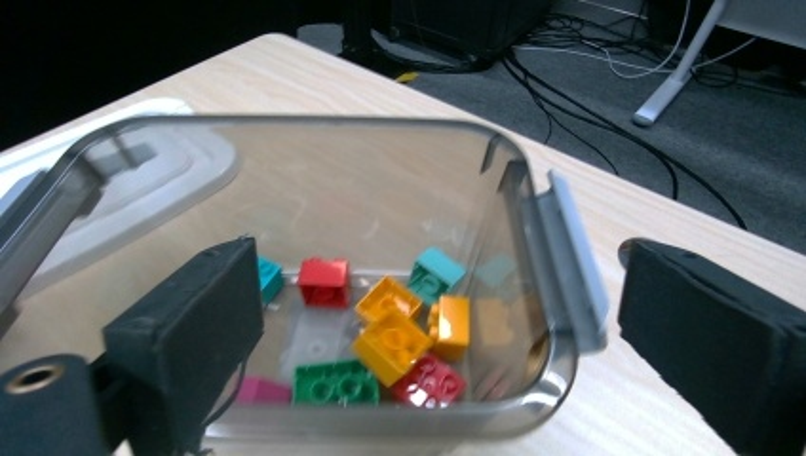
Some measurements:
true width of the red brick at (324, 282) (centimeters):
3.4
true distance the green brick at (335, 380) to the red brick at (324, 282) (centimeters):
6.3
